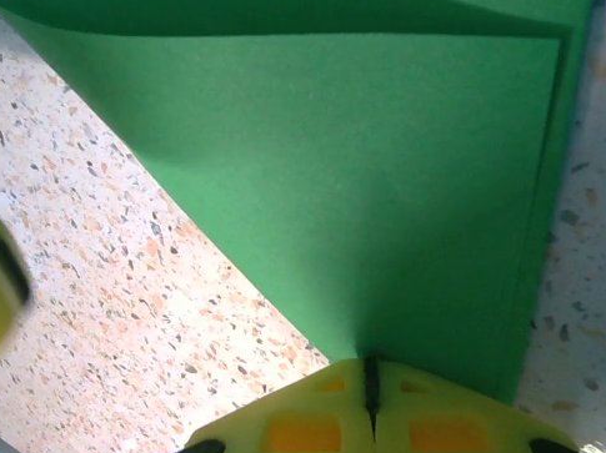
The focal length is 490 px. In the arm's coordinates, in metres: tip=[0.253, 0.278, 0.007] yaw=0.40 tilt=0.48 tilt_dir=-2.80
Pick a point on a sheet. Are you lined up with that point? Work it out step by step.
Sheet: at (341, 175)
Going straight down, the gripper lands at: (379, 381)
Error right in the image ≈ -0.005 m
Error up in the image ≈ 0.042 m
Image right, in the arm's axes = (cos(yaw), sin(yaw)) = (cos(0.40), sin(0.40)) = (0.921, 0.389)
Image up, in the arm's axes = (-sin(yaw), cos(yaw)) = (-0.389, 0.921)
Move = error right × image right + error up × image up = -0.005 × (0.921, 0.389) + 0.042 × (-0.389, 0.921) = (-0.021, 0.037) m
Target = tip + move = (0.253, 0.278) + (-0.021, 0.037) = (0.232, 0.315) m
Length of the move = √((-0.021)² + 0.037²) = 0.043 m
Lined up (within 0.02 m)? 0.043 ≥ 0.02, so no
